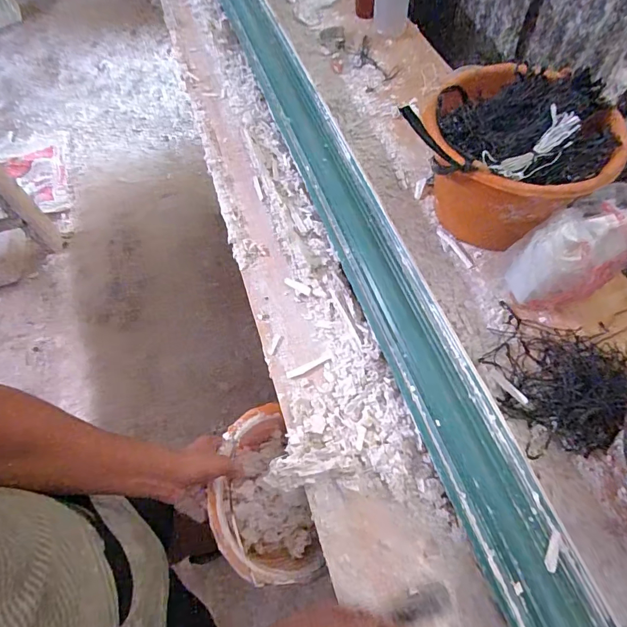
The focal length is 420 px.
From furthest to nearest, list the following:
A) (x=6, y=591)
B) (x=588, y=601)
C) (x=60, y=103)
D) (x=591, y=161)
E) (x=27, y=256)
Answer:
(x=60, y=103), (x=27, y=256), (x=591, y=161), (x=588, y=601), (x=6, y=591)

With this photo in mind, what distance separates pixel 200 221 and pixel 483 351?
1.483 m

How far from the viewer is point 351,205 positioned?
2.411 feet

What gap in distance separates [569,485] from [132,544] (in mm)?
562

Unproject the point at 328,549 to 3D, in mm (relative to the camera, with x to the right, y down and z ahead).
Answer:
(19, 304, 559)

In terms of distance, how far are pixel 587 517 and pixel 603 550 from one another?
0.122ft

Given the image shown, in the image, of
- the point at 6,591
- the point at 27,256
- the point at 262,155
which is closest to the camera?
the point at 6,591

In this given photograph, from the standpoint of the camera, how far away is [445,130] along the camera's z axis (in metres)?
0.606

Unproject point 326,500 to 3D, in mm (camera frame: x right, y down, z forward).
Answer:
(18, 250, 578)

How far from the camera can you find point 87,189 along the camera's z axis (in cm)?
188.9

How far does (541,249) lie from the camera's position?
560 millimetres

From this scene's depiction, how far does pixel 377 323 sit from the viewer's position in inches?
25.42

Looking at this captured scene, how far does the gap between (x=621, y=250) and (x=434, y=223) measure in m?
0.306

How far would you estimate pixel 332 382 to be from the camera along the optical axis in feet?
2.122

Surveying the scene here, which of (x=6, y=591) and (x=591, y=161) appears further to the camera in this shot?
(x=591, y=161)

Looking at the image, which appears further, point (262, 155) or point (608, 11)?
point (608, 11)

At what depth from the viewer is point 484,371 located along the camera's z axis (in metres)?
0.625

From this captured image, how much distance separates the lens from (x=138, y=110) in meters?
2.266

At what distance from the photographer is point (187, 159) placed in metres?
2.000

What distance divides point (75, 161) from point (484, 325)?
2123 mm

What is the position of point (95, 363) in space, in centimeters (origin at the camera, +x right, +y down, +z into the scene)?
(-81.8, 18.6, 159.0)

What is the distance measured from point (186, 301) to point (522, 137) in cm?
142.5

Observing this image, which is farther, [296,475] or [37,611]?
[296,475]
